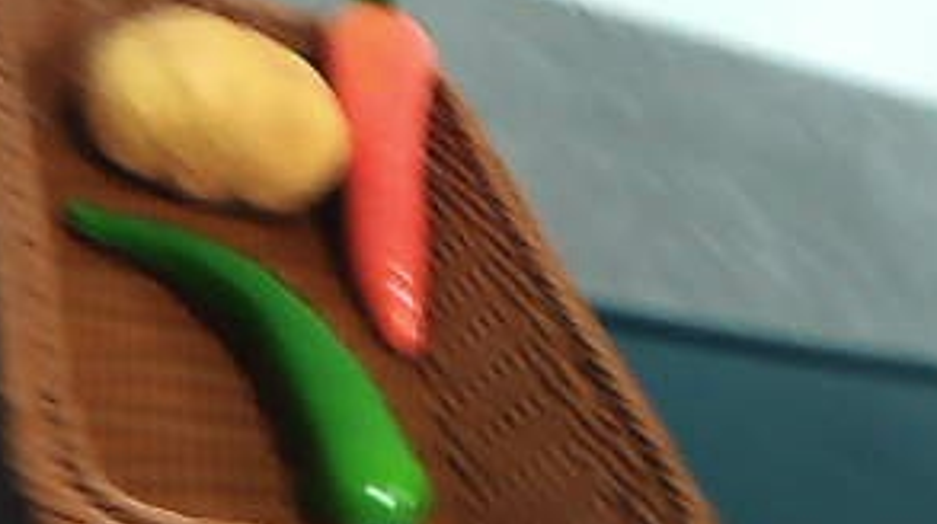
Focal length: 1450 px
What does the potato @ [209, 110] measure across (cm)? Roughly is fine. 6
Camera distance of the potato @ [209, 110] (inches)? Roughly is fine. 19
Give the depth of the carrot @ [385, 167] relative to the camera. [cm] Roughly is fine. 51
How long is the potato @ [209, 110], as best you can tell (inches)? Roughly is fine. 4
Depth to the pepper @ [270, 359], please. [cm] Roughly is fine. 43
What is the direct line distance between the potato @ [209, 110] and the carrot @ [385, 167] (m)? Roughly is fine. 0.07
